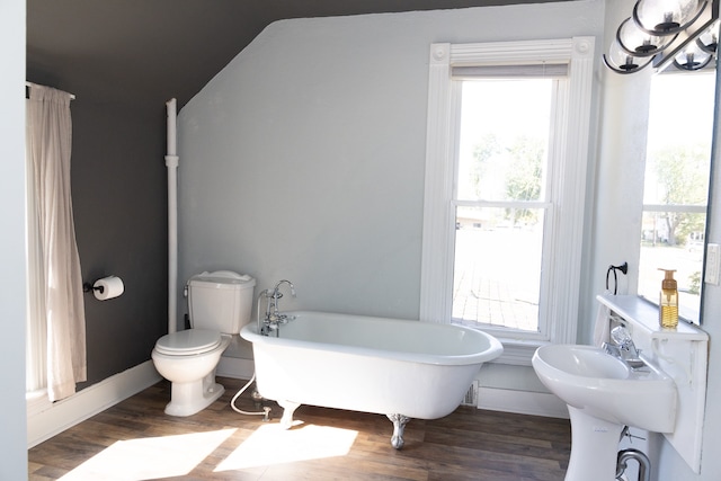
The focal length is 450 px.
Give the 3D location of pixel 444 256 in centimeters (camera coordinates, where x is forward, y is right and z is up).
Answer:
(310, 58, -11)

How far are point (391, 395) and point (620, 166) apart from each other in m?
1.75

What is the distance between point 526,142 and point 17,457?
2.98 metres

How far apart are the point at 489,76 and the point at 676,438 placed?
224cm

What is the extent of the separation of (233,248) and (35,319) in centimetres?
133

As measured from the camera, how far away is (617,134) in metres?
2.47

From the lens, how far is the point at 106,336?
2969 millimetres

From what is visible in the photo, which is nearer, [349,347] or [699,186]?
[699,186]

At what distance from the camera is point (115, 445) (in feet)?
8.18

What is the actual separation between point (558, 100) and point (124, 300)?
3.21 meters

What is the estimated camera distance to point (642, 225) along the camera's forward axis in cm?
206

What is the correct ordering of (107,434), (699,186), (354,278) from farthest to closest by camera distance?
(354,278) → (107,434) → (699,186)

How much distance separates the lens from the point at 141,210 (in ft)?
10.6

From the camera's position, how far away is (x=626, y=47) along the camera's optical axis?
6.40 ft

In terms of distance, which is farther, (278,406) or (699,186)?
(278,406)

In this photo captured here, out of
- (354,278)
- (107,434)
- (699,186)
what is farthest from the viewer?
(354,278)

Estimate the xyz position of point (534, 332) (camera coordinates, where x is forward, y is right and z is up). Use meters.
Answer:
(3.07, 1.19, -0.63)

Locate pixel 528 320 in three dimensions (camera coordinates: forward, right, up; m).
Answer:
(3.09, 1.16, -0.55)

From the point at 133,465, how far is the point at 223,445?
1.48 ft

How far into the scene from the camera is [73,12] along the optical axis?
7.11ft

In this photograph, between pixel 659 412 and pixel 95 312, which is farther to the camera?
pixel 95 312

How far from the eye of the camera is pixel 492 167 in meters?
3.05

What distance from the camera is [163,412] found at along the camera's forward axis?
2904 millimetres
